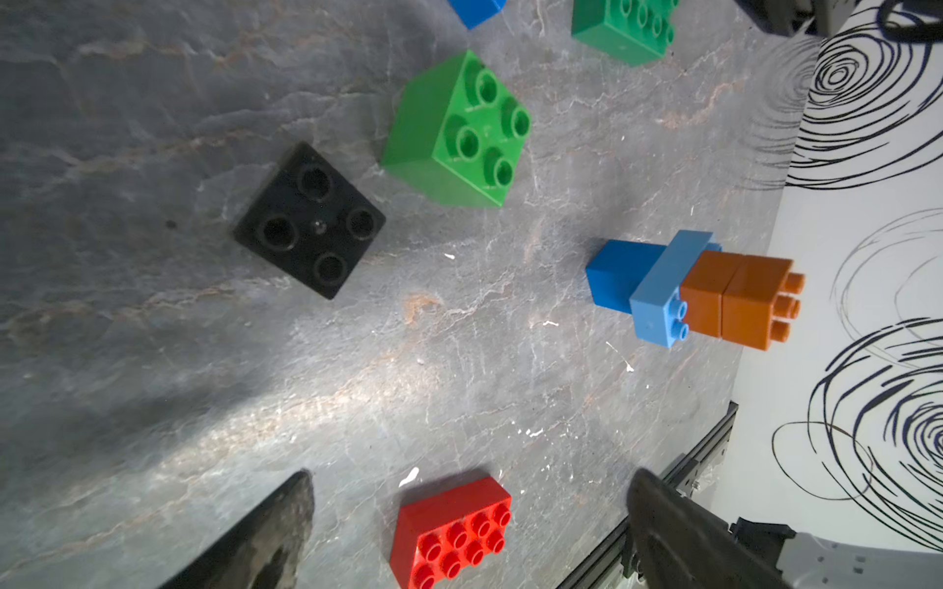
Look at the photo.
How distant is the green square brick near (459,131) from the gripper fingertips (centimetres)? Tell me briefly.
About 9.5 cm straight-line.
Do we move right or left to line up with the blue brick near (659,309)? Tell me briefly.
The blue brick near (659,309)? right.
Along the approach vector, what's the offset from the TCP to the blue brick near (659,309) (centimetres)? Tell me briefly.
Approximately 9.2 cm.
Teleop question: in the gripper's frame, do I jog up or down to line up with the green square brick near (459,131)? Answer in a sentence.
Move the gripper up.
